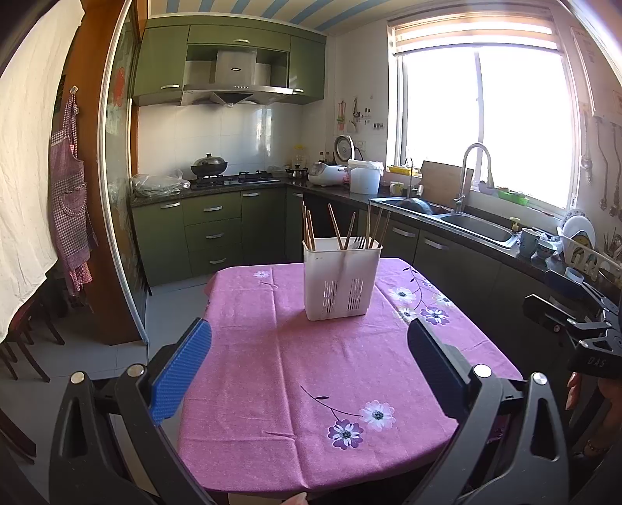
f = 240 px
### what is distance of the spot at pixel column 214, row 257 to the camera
Approximately 1.861 metres.

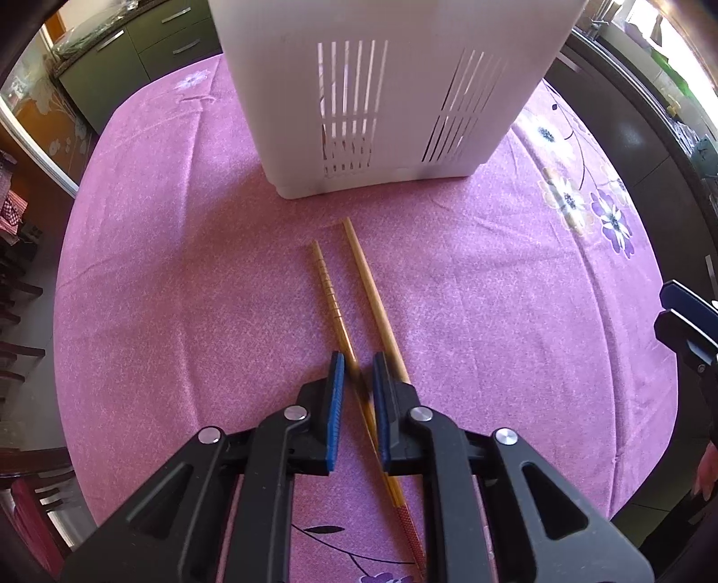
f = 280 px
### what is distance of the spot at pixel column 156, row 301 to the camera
Approximately 0.131 metres.

